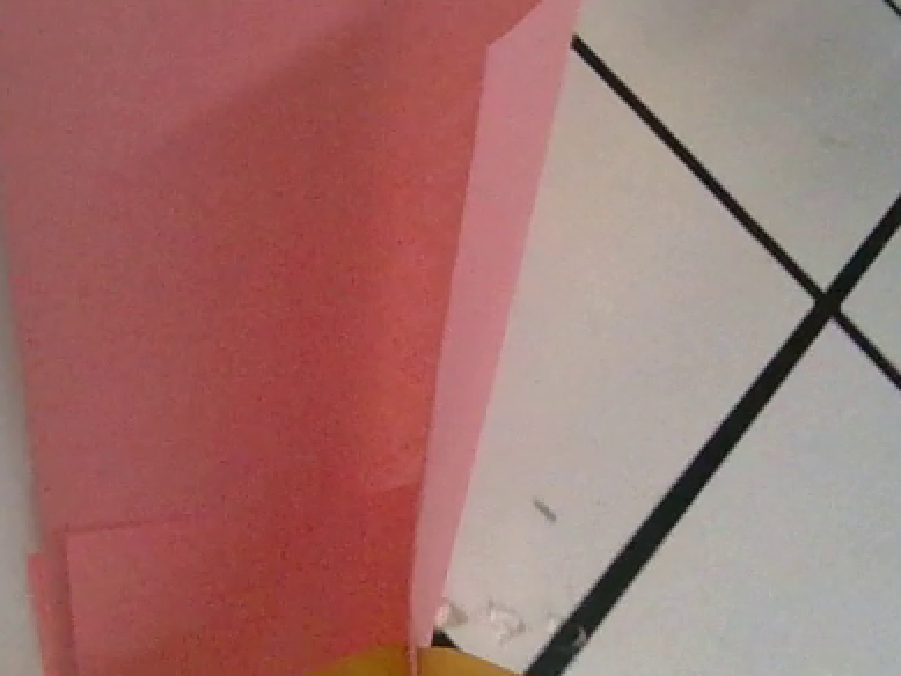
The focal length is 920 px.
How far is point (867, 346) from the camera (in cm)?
16.2
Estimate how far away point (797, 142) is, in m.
0.18
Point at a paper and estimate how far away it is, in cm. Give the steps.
Position in the image: (274, 89)
Opposite edges: (12, 291), (521, 241)
Apparent span = sqrt((521 - 12)**2 + (291 - 241)**2) = 511 px
Physical span ~ 7.3 cm
Depth = focal length * physical span / apparent span = 920 * 7.3 / 511 = 13.1 cm
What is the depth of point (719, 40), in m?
0.19
